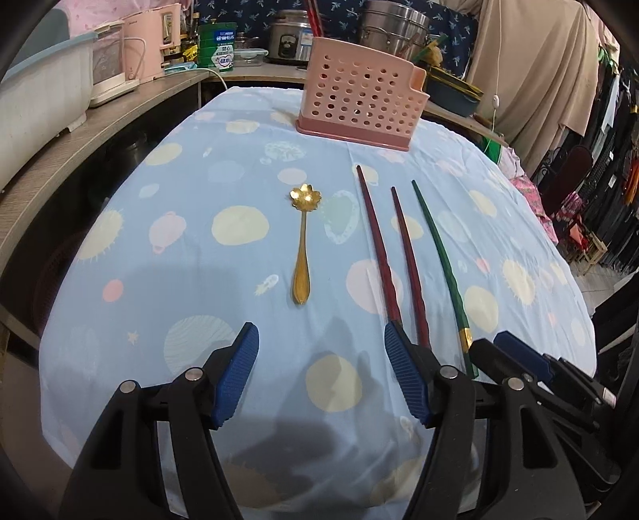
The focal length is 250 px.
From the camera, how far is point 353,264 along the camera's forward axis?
187mm

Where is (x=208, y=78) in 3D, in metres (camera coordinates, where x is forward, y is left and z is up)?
(0.508, 0.320, 0.519)

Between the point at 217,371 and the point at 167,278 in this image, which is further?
the point at 167,278

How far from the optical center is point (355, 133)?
32.5cm

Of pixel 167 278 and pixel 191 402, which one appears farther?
pixel 167 278

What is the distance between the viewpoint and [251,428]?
0.104m

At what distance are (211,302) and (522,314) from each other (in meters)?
0.286

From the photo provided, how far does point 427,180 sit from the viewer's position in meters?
0.298

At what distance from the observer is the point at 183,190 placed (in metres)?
0.206

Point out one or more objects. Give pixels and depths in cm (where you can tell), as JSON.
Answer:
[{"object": "green chopstick", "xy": [445, 263], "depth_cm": 20.3}, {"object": "wooden counter", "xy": [80, 132]}, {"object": "pink kettle", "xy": [149, 48]}, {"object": "white tub", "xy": [36, 100]}, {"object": "gold flower spoon", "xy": [302, 244], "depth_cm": 19.0}, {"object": "pink perforated utensil basket", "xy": [359, 106], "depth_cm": 29.2}]

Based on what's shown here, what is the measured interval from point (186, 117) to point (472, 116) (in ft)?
3.746

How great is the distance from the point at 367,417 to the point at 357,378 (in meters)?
0.025

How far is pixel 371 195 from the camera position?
9.82 inches

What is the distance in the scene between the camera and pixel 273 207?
0.210 meters

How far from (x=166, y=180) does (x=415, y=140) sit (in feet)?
1.371

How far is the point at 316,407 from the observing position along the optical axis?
0.118m

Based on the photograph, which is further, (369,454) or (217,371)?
(369,454)

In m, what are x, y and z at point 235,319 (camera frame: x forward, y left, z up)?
(0.143, 0.053, -0.037)
